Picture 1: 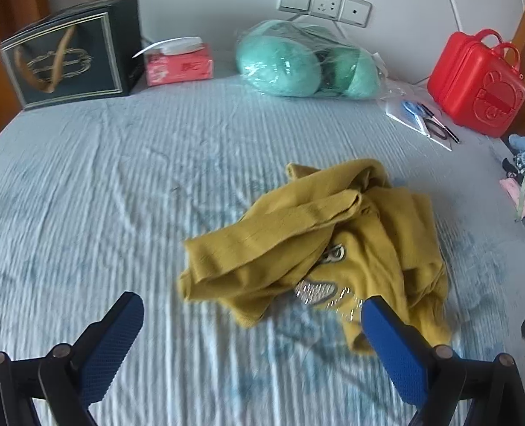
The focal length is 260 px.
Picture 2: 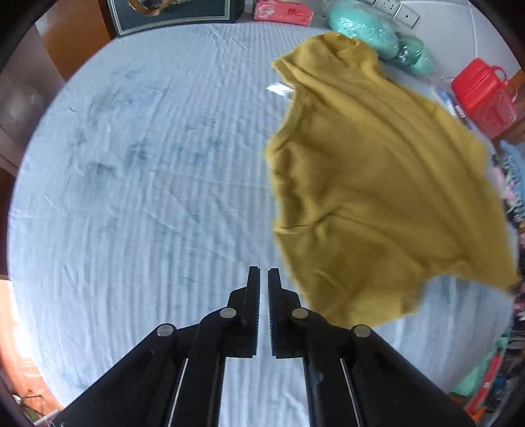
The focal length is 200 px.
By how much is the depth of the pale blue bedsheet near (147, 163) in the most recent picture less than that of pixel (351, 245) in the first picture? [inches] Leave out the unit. 2.3
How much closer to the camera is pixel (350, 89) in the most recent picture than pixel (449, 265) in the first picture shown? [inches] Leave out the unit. 3.1
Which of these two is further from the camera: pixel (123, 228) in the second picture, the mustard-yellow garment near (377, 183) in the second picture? mustard-yellow garment near (377, 183) in the second picture
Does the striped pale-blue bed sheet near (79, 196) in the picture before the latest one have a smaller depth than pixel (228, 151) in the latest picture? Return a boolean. False
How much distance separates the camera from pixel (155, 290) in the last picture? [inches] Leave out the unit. 6.0
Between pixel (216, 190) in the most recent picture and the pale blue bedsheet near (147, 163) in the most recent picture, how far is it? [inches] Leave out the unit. 3.2
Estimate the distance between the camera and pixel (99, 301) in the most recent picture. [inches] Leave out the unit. 5.5
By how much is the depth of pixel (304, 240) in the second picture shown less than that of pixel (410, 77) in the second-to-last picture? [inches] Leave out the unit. 21.6
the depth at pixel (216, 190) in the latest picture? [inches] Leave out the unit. 7.0
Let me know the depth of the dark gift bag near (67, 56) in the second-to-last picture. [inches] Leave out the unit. 11.6
